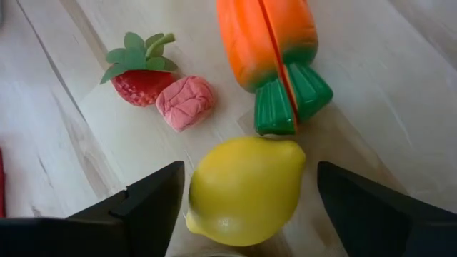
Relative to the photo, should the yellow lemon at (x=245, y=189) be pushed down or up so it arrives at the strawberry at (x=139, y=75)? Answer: up
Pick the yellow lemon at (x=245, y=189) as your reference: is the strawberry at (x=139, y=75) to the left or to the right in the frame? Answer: left
